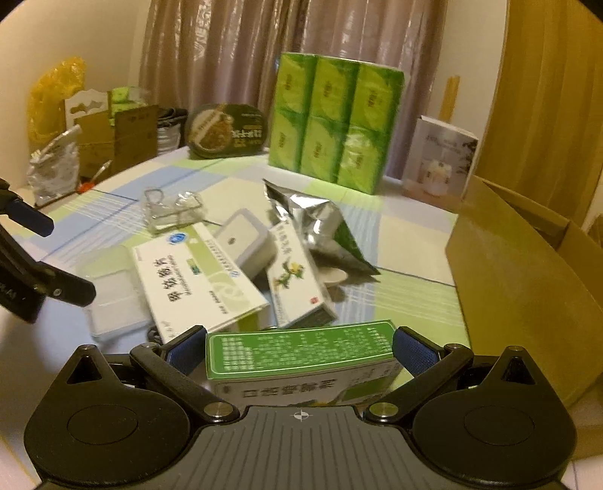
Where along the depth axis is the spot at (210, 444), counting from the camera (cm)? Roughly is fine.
4 cm
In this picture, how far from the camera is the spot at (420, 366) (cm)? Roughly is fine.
10 cm
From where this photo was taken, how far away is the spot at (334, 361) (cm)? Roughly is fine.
14 cm
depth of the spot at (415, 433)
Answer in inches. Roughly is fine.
2 in
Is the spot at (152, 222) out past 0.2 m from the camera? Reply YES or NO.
YES
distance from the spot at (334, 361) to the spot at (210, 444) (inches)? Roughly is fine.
4 in
